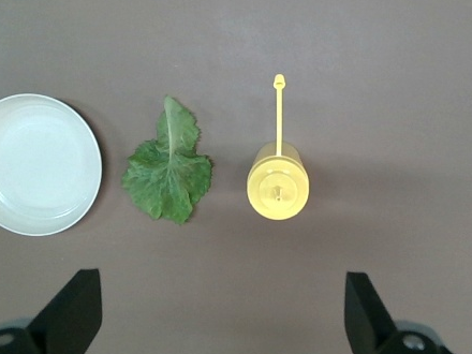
Along the camera's left-right direction, which way would the green lettuce leaf have to move to get farther from the yellow bottle @ <277, 178>: right or left?
left

Interpolating halfway from the green lettuce leaf toward the yellow bottle @ <277, 178>, is the new point to the left or right of where you started?
right

